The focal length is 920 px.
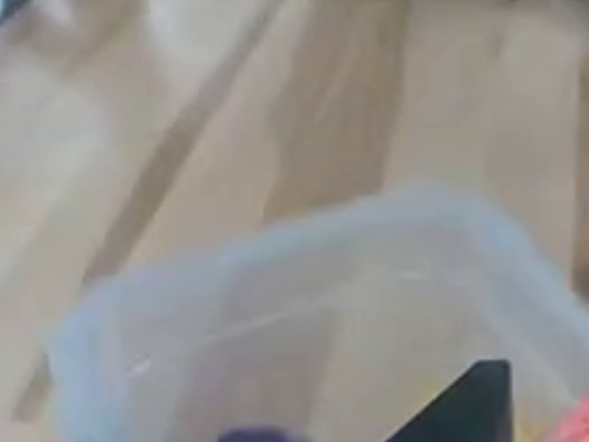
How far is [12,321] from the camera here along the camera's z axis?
1.214 feet

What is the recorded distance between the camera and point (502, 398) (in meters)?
0.092

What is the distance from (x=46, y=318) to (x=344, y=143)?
0.152 meters

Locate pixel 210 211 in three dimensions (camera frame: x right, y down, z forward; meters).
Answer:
(-0.032, -0.004, 0.411)

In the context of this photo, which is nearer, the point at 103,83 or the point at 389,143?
the point at 389,143

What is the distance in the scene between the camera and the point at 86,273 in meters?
0.387

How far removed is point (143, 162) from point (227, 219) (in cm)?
6.1

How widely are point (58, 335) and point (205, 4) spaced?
1.177ft

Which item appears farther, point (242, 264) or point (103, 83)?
point (103, 83)

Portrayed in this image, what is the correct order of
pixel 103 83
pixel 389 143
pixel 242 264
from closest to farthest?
pixel 242 264, pixel 389 143, pixel 103 83

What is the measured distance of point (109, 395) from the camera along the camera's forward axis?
0.224 meters

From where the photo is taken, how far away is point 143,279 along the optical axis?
252 mm

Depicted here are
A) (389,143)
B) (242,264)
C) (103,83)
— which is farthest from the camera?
(103,83)

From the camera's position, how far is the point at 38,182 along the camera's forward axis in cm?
43.9

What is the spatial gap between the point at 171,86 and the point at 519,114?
0.577ft

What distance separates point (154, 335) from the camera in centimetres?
25.4

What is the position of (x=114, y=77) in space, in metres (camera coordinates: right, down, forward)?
(-0.086, -0.072, 0.506)

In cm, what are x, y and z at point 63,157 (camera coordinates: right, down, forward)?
(-9.8, -2.8, 45.1)

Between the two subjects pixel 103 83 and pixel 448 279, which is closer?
pixel 448 279

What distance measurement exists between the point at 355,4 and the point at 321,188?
0.594ft

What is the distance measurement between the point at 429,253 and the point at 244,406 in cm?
6.9

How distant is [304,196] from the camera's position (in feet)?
1.354

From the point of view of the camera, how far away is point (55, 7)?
0.575m
